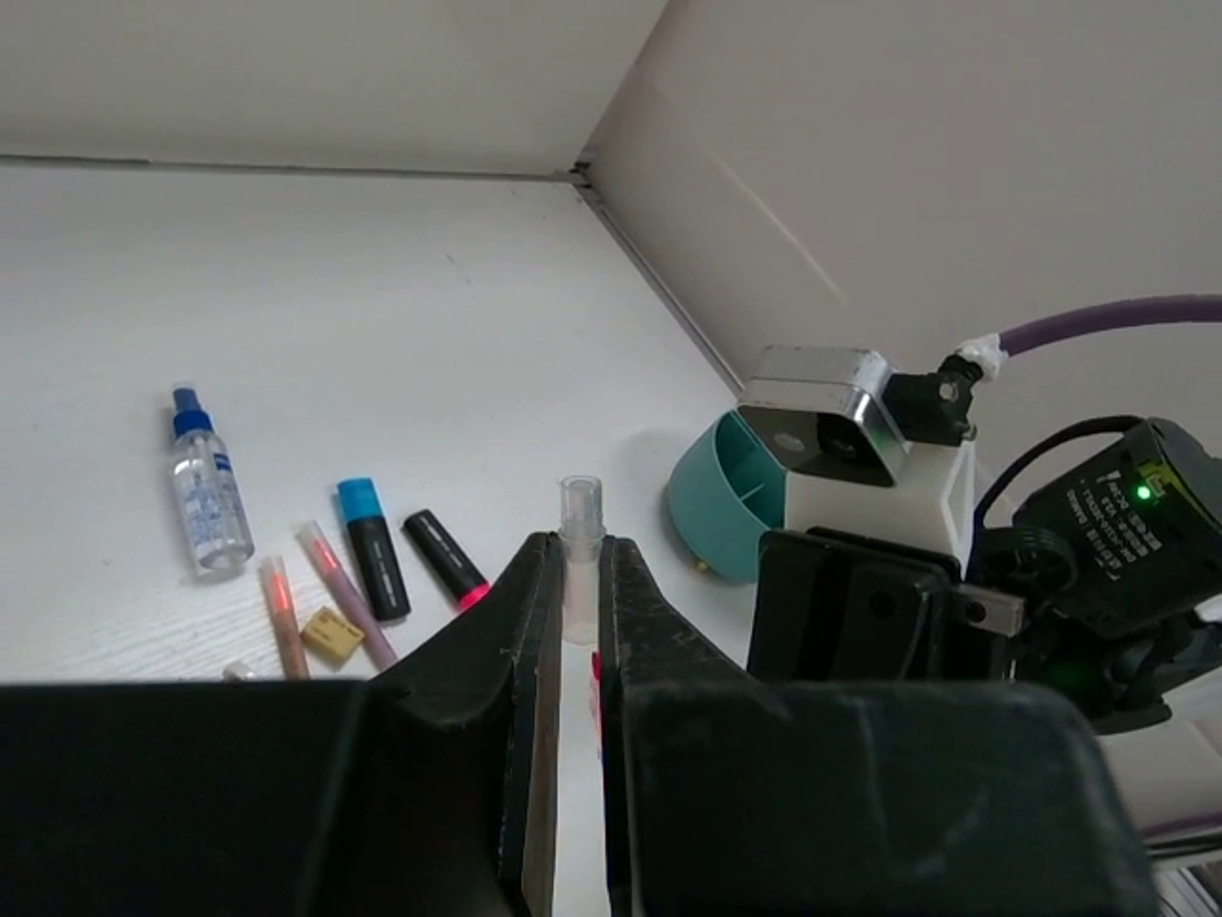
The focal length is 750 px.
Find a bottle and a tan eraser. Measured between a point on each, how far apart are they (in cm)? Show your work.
Bottle: at (205, 486), depth: about 45.5 cm
Tan eraser: at (329, 635), depth: about 46.1 cm
Offset across the image: about 11.9 cm
Depth offset = 46.1 - 45.5 = 0.6 cm
Distance = sqrt(offset across the image^2 + depth offset^2) = sqrt(11.9^2 + 0.6^2) = 11.9 cm
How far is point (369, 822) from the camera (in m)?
0.04
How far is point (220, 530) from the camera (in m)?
0.45
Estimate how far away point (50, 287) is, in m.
0.50
